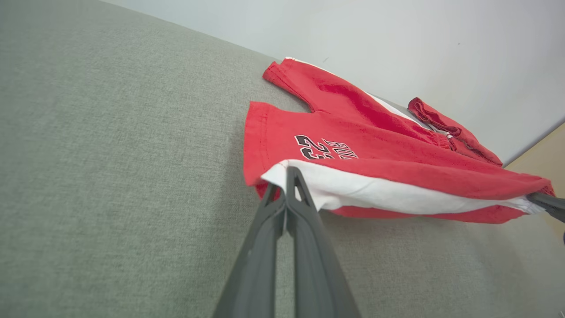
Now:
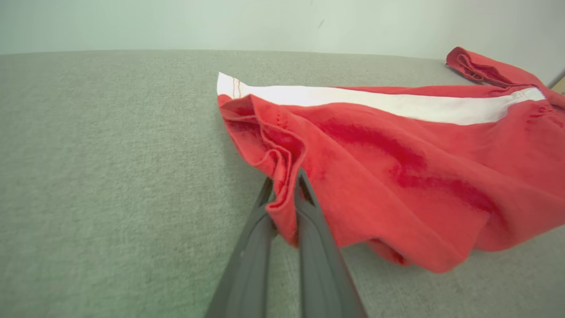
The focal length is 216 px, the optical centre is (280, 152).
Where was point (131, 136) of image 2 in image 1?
[195, 63]
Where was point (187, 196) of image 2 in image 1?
[224, 95]
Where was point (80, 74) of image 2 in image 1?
[160, 27]
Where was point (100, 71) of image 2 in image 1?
[173, 31]
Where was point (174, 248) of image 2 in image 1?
[214, 110]
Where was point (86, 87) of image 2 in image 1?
[165, 34]
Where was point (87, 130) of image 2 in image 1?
[169, 52]
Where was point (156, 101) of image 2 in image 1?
[209, 55]
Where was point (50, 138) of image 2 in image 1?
[147, 48]
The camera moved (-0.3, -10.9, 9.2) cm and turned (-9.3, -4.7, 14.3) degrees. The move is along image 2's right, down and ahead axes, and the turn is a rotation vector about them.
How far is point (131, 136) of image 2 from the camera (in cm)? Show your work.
Match in image 1: (195, 63)
Lens distortion: small
Corrected for the turn = (195, 63) rotated by (9.3, 4.7, -14.3) degrees = (185, 46)
Shift in y = 46 - 136 = -90 px
Pixels from centre = 46 - 152 = -106 px
Depth = (focal length × move down - pixels from centre × move ahead) / shift = (216 × (-10.9) - (-106) × 9.2) / (-90) = (-2354.4 - (-975.2)) / (-90) = -1379.2 / (-90) = 15.3 cm
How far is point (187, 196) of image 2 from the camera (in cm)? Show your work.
Match in image 1: (224, 95)
Lens distortion: small
Corrected for the turn = (224, 95) rotated by (9.3, 4.7, -14.3) degrees = (223, 72)
Shift in y = 72 - 196 = -124 px
Pixels from centre = 72 - 152 = -80 px
Depth = (focal length × move down - pixels from centre × move ahead) / shift = (216 × (-10.9) - (-80) × 9.2) / (-124) = (-2354.4 - (-736)) / (-124) = -1618.4 / (-124) = 13.1 cm
